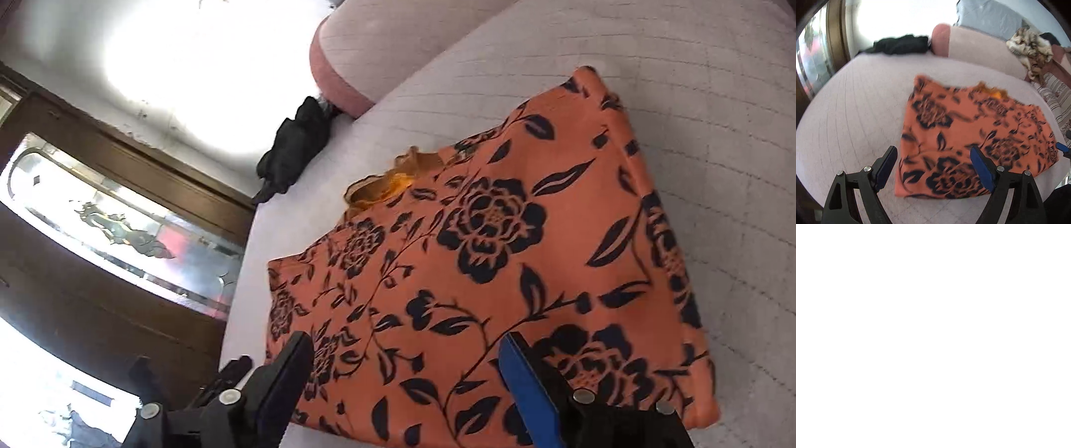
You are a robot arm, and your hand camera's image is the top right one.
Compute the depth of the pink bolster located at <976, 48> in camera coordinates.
roughly 48.8 cm
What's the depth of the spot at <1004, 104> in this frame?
roughly 25.5 cm
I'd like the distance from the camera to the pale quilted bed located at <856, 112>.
roughly 20.8 cm
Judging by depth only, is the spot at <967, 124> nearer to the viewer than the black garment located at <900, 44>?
yep
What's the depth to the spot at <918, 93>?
roughly 22.4 cm
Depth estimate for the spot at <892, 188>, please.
roughly 12.3 cm
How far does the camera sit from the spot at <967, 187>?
roughly 11.4 cm
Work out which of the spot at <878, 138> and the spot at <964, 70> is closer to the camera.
the spot at <878, 138>
